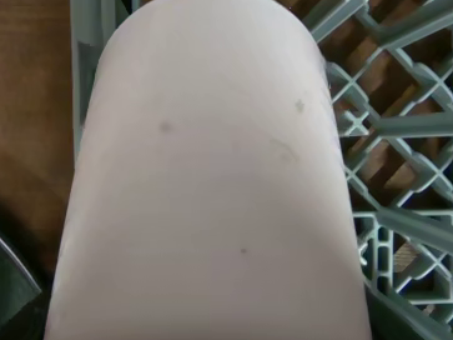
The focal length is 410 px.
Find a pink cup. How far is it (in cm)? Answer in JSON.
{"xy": [210, 179], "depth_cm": 7.6}
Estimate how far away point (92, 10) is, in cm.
15.3
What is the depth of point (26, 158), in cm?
25.0
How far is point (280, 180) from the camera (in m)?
0.079
